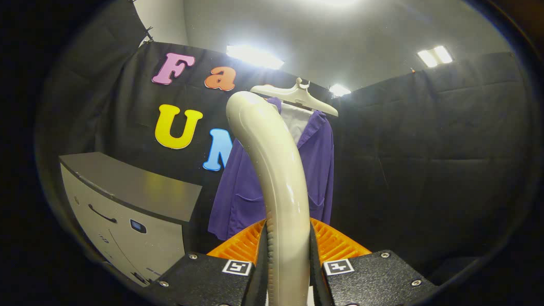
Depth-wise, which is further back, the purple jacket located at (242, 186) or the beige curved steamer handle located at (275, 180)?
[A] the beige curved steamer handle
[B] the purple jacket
[B] the purple jacket
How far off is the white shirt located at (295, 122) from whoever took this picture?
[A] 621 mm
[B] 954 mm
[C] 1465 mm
[A] 621 mm
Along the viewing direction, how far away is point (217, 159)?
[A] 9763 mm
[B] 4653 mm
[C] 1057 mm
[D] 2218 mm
[C] 1057 mm
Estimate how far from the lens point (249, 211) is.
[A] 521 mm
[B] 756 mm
[A] 521 mm
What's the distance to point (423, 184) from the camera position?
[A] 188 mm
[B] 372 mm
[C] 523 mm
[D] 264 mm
[C] 523 mm
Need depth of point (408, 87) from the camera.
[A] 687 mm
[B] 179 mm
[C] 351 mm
[A] 687 mm
